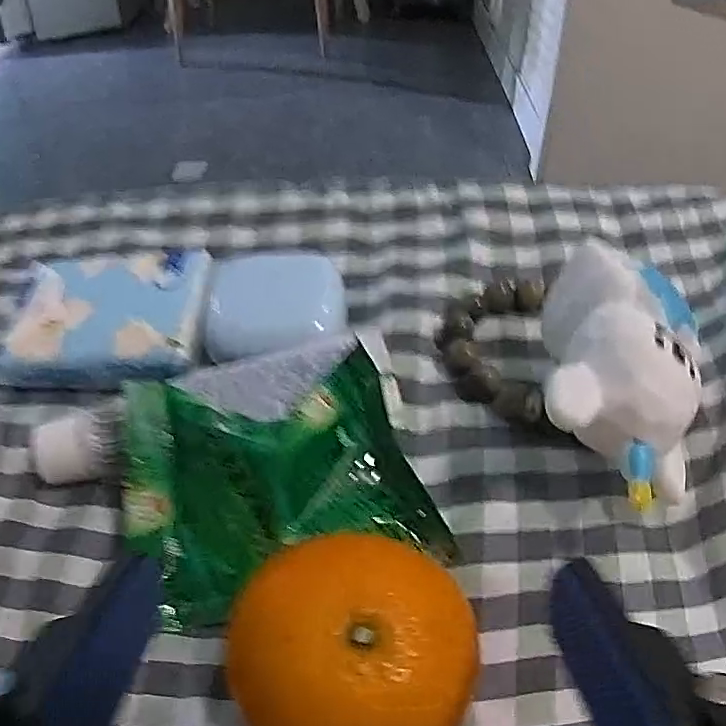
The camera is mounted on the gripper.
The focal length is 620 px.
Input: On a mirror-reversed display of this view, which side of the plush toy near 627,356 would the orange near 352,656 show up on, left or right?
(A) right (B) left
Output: A
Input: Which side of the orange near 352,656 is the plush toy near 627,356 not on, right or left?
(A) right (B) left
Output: B
